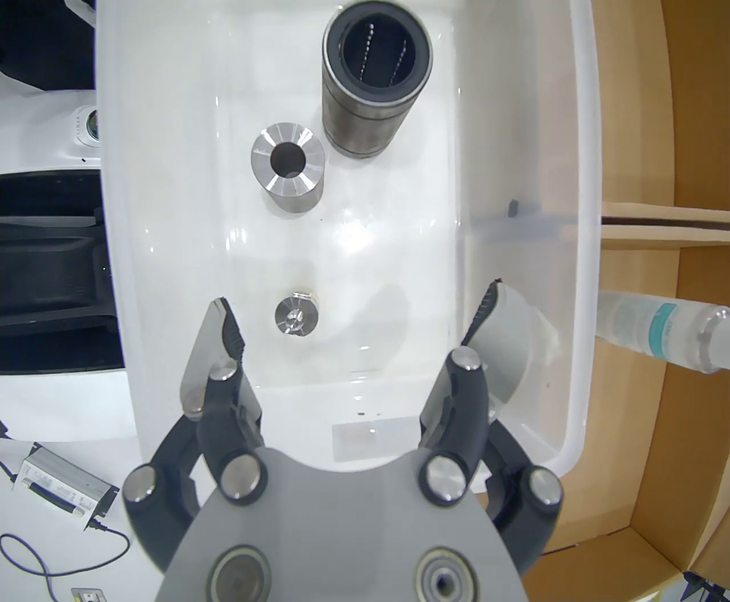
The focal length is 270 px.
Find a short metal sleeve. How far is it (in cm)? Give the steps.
Location: (288, 168)
Edges: (252, 167), (324, 167)
Apparent span = 324 - 252 = 72 px
True span ≈ 3.7 cm
Depth = focal length × true span / apparent span = 270 × 3.7 / 72 = 13.9 cm
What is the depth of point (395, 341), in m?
0.210
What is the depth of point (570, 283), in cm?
11.9
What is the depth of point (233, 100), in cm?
17.7
